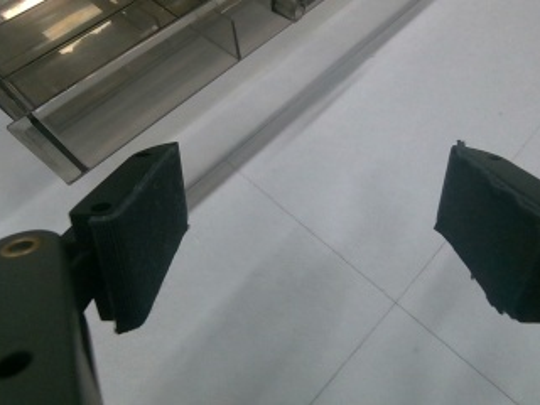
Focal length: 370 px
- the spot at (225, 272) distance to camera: 14 centimeters
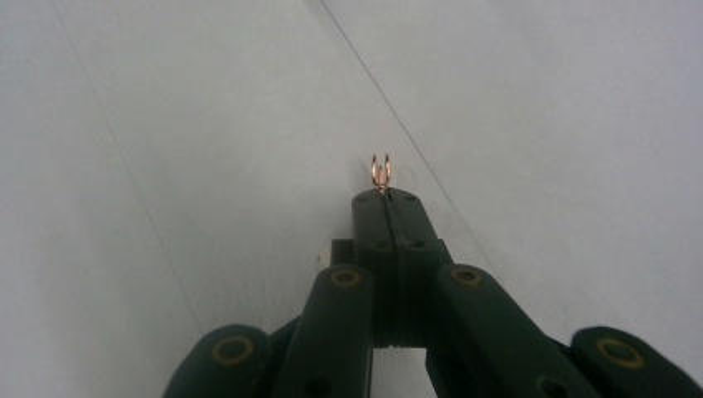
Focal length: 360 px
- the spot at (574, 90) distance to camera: 13 centimeters
